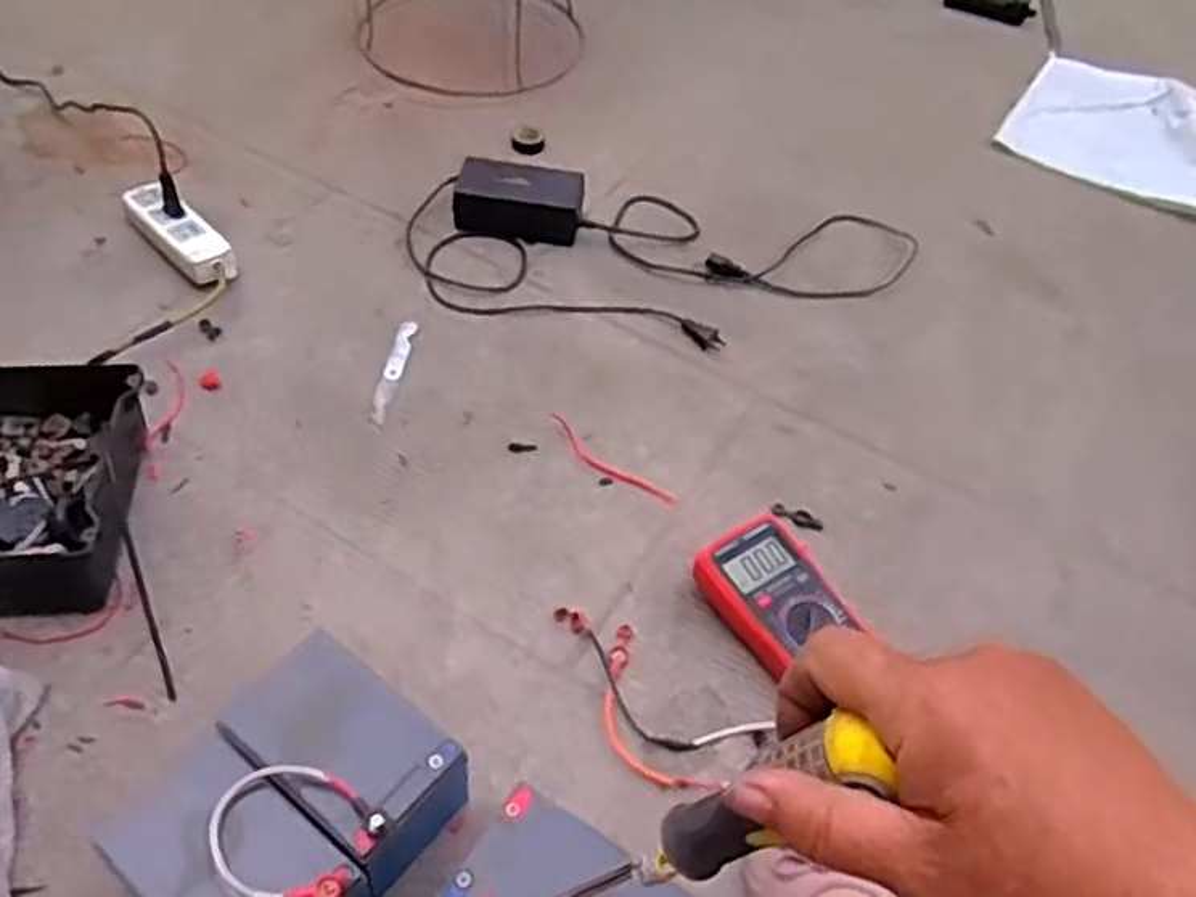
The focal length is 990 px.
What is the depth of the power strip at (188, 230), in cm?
111.5
